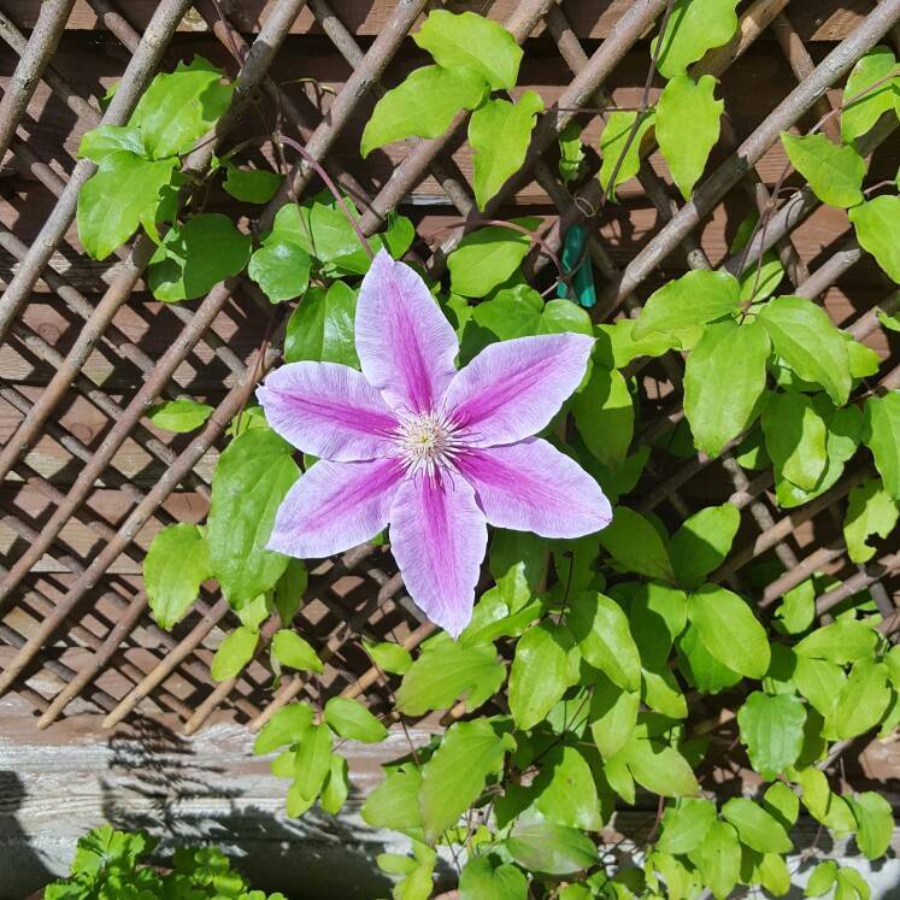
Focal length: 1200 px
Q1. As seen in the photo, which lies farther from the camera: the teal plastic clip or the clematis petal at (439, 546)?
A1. teal plastic clip

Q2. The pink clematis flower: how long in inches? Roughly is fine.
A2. 6

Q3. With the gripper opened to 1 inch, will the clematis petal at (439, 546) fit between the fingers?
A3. no

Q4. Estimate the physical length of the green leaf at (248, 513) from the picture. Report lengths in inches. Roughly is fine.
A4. 3

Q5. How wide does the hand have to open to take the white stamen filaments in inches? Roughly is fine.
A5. 1

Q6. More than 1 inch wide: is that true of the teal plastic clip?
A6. no

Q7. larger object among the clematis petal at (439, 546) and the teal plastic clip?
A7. clematis petal

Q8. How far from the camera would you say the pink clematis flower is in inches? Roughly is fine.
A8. 19

